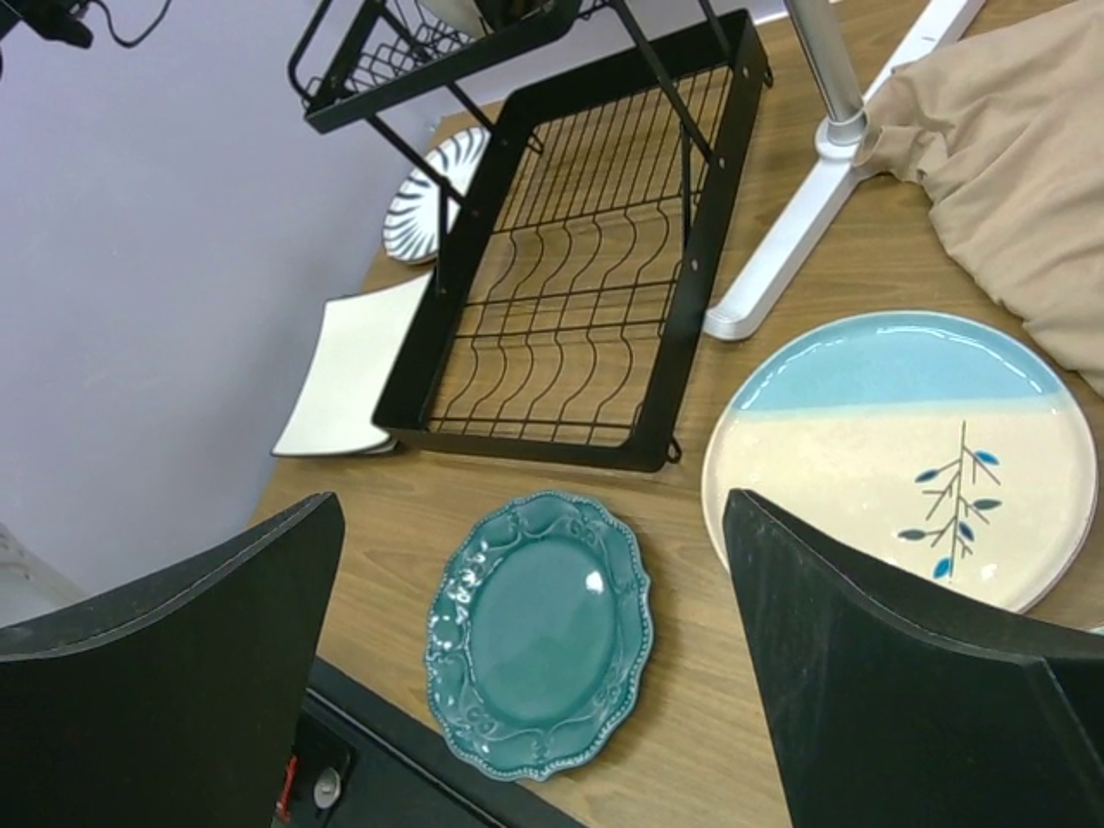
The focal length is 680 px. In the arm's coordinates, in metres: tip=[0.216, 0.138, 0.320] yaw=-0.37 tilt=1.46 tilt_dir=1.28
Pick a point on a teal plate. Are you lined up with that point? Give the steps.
Teal plate: at (539, 647)
Going straight down, the gripper lands at: (869, 697)
Error right in the image ≈ -0.219 m
Error up in the image ≈ 0.059 m
Image right, in the arm's axes = (cos(yaw), sin(yaw)) = (cos(-0.37), sin(-0.37)) = (0.932, -0.362)
Image up, in the arm's axes = (-sin(yaw), cos(yaw)) = (0.362, 0.932)
Move = error right × image right + error up × image up = -0.219 × (0.932, -0.362) + 0.059 × (0.362, 0.932) = (-0.183, 0.134) m
Target = tip + move = (0.216, 0.138) + (-0.183, 0.134) = (0.033, 0.272) m
Distance to move = √((-0.183)² + 0.134²) = 0.227 m
Lined up (within 0.02 m)? 0.227 ≥ 0.02, so no
